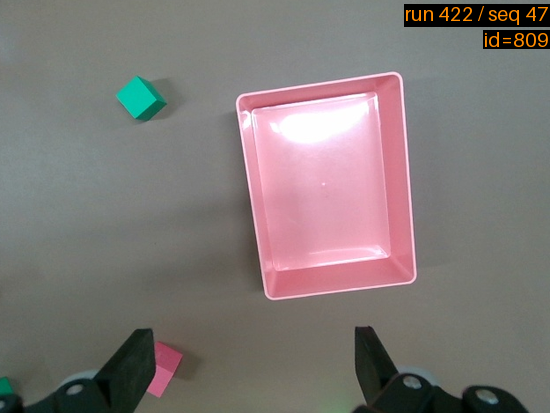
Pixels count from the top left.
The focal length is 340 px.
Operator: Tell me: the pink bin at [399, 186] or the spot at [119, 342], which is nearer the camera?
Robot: The pink bin at [399, 186]
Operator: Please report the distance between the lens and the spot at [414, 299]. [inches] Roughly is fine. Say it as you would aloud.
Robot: Twenty-five inches
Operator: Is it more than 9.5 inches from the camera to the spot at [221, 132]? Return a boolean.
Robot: True
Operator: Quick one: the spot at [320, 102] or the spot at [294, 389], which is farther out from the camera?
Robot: The spot at [294, 389]
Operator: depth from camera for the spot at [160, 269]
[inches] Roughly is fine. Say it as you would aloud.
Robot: Twenty-six inches
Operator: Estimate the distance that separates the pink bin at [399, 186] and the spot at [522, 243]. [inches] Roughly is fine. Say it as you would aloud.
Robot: Eleven inches
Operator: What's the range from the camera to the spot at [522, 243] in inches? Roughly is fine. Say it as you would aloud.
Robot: Twenty-four inches
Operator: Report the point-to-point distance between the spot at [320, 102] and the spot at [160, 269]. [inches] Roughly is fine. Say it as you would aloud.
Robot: Seventeen inches
